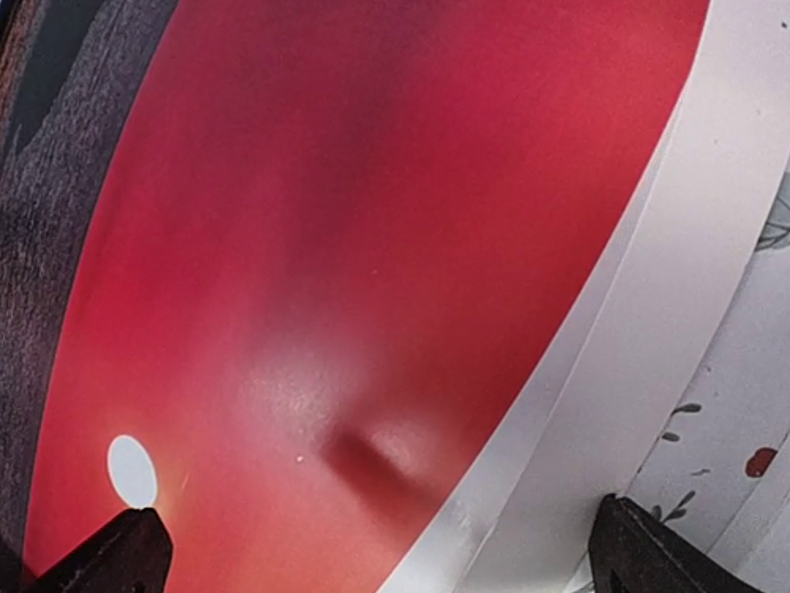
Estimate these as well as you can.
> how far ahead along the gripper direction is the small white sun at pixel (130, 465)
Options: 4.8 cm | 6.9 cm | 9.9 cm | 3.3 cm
4.8 cm
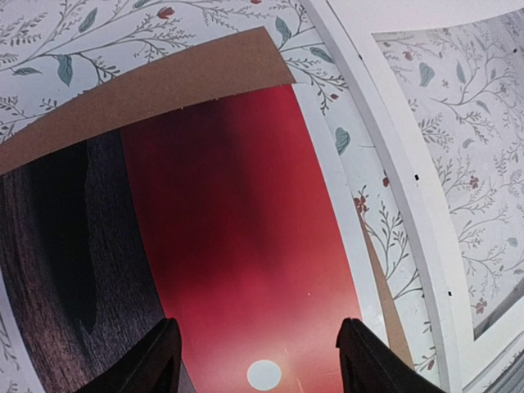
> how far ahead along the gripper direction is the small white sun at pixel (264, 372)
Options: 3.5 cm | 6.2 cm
3.5 cm
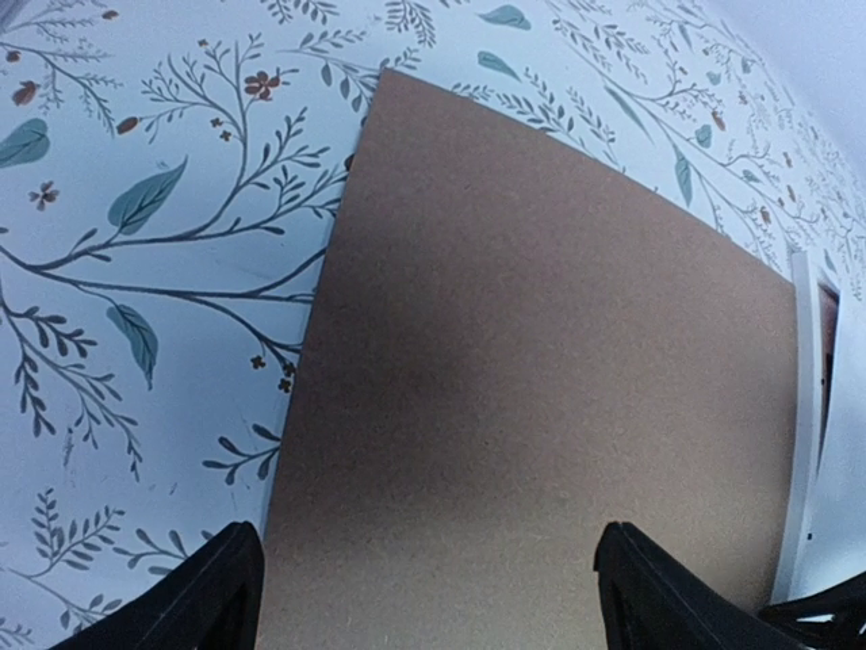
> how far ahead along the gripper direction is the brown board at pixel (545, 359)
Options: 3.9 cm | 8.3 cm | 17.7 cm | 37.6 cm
8.3 cm
